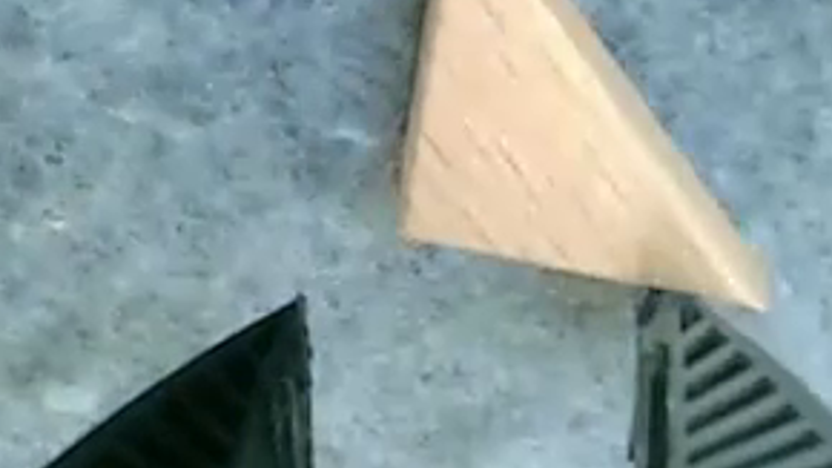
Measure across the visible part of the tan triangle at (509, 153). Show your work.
Real size ≈ 2.5 cm
Edges: (403, 231), (621, 72)
Apparent size = sqrt((621 - 403)^2 + (231 - 72)^2) = 270 px
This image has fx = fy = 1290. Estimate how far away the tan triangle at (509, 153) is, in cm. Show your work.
Distance = focal length * real size / apparent size = 1290 * 2.5 / 270 = 11.9 cm
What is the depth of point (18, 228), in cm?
13.7
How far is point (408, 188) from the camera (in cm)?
12.1
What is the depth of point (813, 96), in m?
0.12
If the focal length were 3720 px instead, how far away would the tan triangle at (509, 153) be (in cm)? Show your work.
Distance = focal length * real size / apparent size = 3720 * 2.5 / 270 = 34.4 cm
